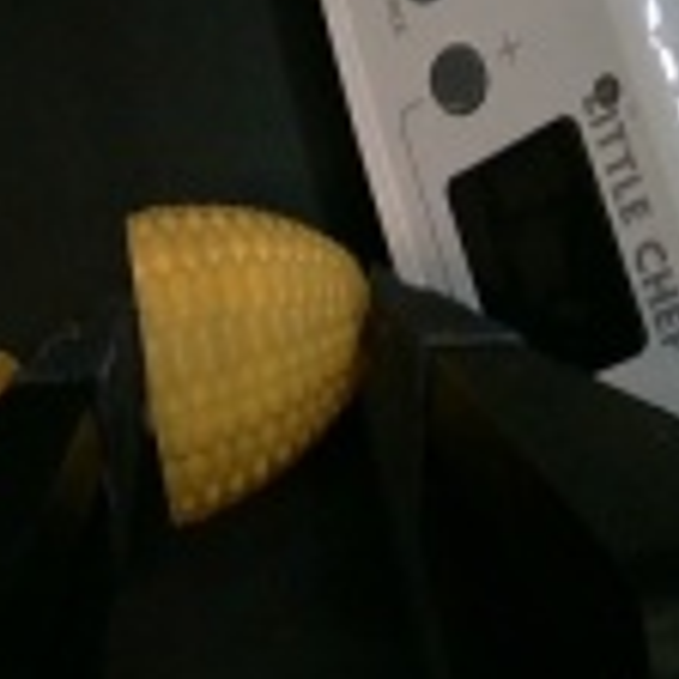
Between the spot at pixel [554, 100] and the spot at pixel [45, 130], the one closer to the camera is the spot at pixel [554, 100].
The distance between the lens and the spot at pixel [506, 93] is 0.144 m.
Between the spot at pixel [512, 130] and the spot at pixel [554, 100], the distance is 0.007 m.
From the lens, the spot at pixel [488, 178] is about 0.145 m away.
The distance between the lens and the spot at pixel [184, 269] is 0.133 m.
